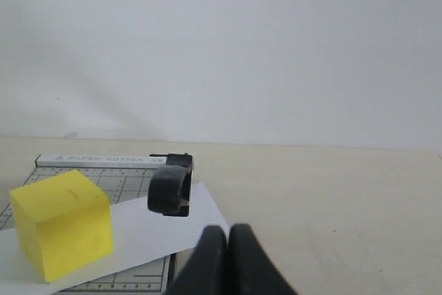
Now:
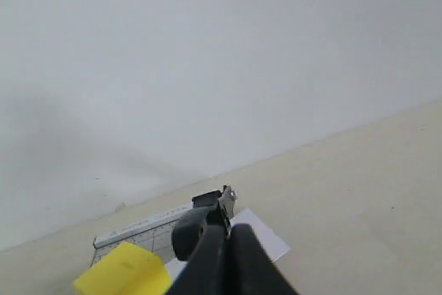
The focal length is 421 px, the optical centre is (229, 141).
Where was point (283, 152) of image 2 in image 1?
[249, 143]
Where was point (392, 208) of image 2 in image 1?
[334, 232]
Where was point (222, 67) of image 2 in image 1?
[226, 40]
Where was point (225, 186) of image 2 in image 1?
[188, 154]
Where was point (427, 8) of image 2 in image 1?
[430, 64]
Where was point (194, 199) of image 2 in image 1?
[168, 155]
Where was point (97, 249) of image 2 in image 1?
[37, 167]
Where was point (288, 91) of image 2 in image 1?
[278, 88]
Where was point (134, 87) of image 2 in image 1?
[134, 23]
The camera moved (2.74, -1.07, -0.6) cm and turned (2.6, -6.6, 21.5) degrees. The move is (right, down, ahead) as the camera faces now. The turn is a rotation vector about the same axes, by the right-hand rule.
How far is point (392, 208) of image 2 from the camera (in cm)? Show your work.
Same point in image 1: (334, 232)
Lens distortion: small
With the camera's turn undone = (334, 232) rotated by (-2.6, 6.6, -21.5) degrees = (419, 199)
Shift in x = 419 - 392 = 27 px
Pixels from centre = 419 - 229 = 190 px
Depth = (focal length * move right - pixels from centre * move ahead) / shift = (421 * 2.74 - 190 * (-0.6)) / 27 = (1153.54 - (-114)) / 27 = 1267.54 / 27 = 46.9 cm
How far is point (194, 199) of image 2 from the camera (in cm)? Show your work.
Same point in image 1: (168, 155)
Lens distortion: small
With the camera's turn undone = (168, 155) rotated by (-2.6, 6.6, -21.5) degrees = (229, 186)
Shift in x = 229 - 194 = 35 px
Pixels from centre = 229 - 229 = 0 px
Depth = (focal length * move right - pixels from centre * move ahead) / shift = (421 * 2.74 - 0 * (-0.6)) / 35 = (1153.54 - 0) / 35 = 1153.54 / 35 = 33.0 cm
